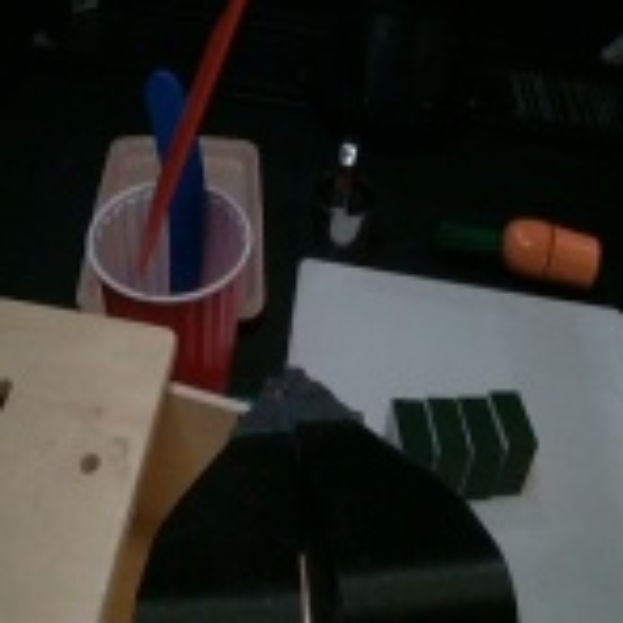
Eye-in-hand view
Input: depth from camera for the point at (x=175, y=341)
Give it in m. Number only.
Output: 0.328
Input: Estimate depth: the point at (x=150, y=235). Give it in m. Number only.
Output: 0.406
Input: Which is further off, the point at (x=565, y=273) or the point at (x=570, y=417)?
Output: point at (x=565, y=273)
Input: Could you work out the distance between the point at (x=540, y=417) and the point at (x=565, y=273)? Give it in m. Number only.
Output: 0.133
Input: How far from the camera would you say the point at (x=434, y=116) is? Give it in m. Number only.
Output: 0.722
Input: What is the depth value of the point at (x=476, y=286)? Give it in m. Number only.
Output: 0.572
